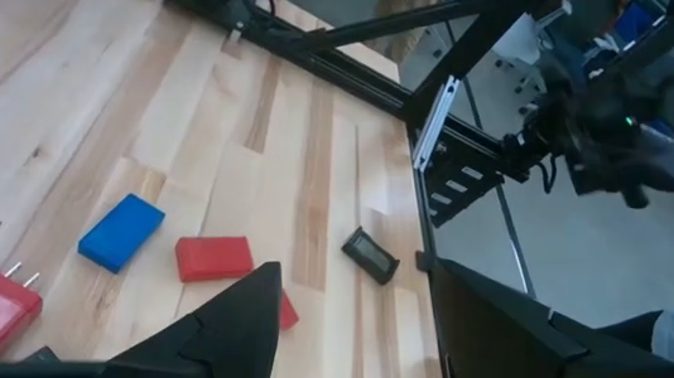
Which way should a virtual pan shift the view, left or right, so that the blue block at (123, 232) drifts toward the edge? Right.
If a cursor that belongs on the black rectangle sat on the blue block at (123, 232) instead, which way would it be off, right or left? Left.
